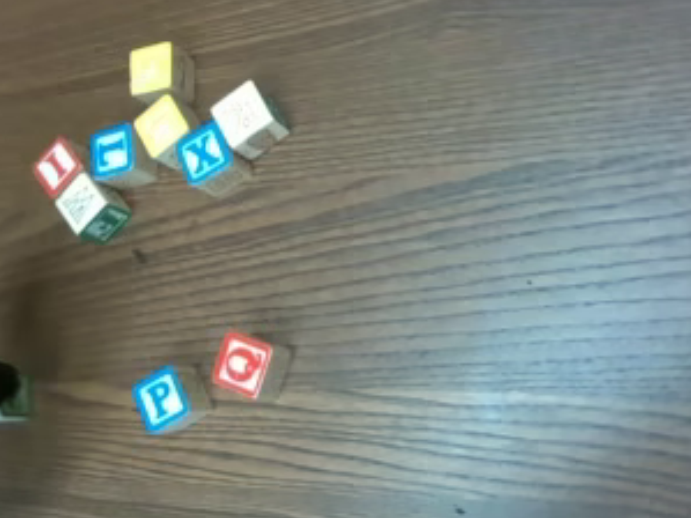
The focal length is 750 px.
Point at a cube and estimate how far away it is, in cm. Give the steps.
Pixel: (91, 209)
Endpoints: (65, 188), (117, 230)
Apparent size = √((117 - 65)² + (230 - 188)²) = 67 px
Actual size ≈ 4.2 cm
Depth = focal length × actual size / apparent size = 750 × 4.2 / 67 = 47.0 cm
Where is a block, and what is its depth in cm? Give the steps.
Pixel: (174, 403)
Endpoints: (141, 412), (202, 384)
Apparent size = √((202 - 141)² + (412 - 384)²) = 67 px
Actual size ≈ 3.8 cm
Depth = focal length × actual size / apparent size = 750 × 3.8 / 67 = 42.5 cm
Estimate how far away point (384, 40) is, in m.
0.43
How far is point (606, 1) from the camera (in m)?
0.39
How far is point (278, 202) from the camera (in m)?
0.45
